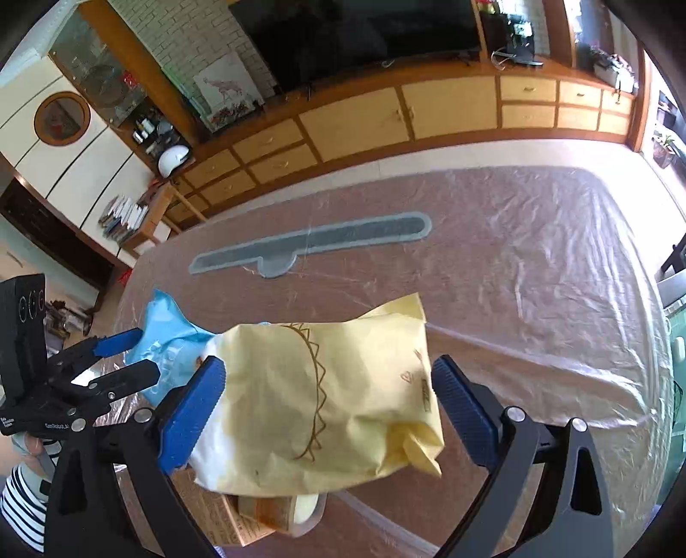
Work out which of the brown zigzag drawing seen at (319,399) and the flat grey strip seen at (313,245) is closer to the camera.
the brown zigzag drawing
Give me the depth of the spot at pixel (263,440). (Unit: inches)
4.1 in
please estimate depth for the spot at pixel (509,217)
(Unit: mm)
165 mm
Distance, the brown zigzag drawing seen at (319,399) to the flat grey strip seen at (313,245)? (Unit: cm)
14.9 cm
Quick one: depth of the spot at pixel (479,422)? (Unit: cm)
6.7 cm
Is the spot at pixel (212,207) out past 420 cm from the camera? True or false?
false
